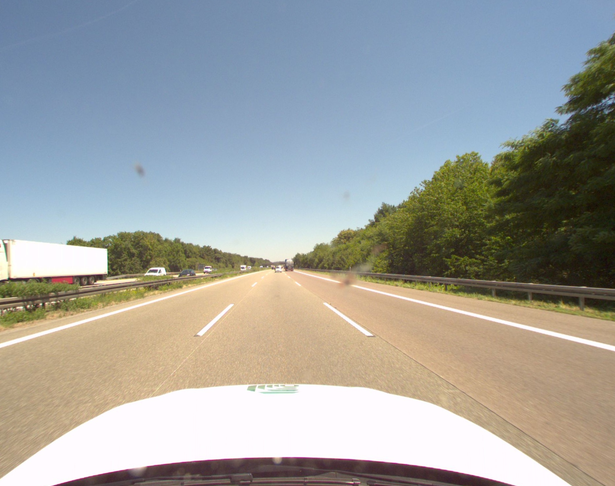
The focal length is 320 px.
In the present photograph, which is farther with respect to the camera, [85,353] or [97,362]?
[85,353]

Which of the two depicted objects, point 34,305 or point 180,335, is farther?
point 34,305

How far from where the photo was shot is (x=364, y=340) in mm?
6444

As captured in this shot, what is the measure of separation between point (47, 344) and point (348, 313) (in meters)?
7.85

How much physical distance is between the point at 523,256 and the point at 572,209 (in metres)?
2.99

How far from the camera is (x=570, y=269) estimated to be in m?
20.3

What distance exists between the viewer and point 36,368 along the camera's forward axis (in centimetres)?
433

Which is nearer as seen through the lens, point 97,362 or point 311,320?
point 97,362

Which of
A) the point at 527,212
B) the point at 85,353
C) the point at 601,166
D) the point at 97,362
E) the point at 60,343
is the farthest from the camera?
the point at 527,212

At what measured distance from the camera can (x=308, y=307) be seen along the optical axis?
1147cm

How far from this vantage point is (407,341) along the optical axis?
643 centimetres

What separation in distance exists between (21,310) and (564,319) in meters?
15.7

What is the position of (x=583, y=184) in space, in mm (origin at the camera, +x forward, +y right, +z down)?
(14927, 11182, -2305)

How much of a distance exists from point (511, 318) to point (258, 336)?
7007 millimetres

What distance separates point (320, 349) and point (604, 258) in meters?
20.0

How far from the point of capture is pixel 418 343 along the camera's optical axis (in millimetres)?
6291

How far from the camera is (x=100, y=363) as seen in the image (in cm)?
464

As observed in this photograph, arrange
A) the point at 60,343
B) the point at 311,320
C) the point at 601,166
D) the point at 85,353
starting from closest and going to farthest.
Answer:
the point at 85,353 < the point at 60,343 < the point at 311,320 < the point at 601,166

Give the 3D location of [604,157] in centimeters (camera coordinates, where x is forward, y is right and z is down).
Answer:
(1646, 1316, -372)

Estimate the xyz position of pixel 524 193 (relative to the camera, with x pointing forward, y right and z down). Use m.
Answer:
(20.02, 12.02, -2.67)

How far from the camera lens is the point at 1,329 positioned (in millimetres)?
7240

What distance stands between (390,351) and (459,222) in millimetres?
24163

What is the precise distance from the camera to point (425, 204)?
32.7 m
